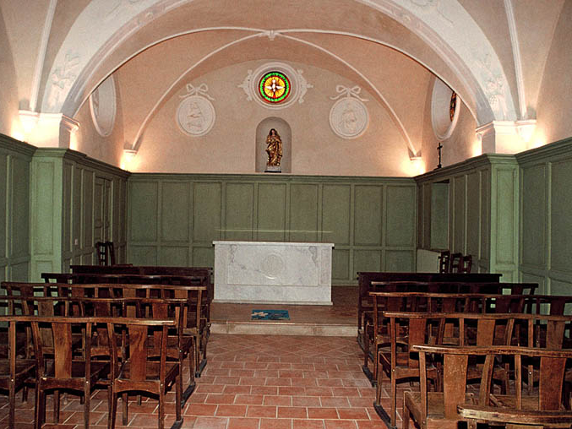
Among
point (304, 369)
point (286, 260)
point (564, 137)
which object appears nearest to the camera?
point (304, 369)

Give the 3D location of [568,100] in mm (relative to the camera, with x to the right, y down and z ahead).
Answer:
(3948, -1602, 6801)

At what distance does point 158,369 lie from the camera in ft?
12.8

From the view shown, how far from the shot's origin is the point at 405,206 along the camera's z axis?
40.3 feet

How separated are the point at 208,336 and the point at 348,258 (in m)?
6.49

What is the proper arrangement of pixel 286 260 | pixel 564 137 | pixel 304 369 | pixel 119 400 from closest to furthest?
pixel 119 400
pixel 304 369
pixel 564 137
pixel 286 260

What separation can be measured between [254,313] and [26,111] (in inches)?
190

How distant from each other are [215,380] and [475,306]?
2895 millimetres

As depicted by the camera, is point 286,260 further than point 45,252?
Yes

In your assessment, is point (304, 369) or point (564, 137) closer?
point (304, 369)

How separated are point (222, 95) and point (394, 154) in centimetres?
473

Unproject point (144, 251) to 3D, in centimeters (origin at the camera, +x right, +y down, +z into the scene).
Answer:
(-358, 93, 1214)

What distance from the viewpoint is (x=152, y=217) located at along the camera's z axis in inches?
478

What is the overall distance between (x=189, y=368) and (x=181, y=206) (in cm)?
711

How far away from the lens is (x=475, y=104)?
27.3ft

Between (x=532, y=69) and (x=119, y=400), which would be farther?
(x=532, y=69)

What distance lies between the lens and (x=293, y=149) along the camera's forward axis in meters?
12.6

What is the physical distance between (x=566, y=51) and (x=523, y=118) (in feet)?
3.93

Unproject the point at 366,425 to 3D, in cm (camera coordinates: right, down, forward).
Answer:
(69, 180, 414)

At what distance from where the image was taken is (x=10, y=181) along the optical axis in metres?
6.76

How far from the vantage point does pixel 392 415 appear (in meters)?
3.93

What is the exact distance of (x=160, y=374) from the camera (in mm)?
3573

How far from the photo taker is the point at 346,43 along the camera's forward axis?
10.7 metres
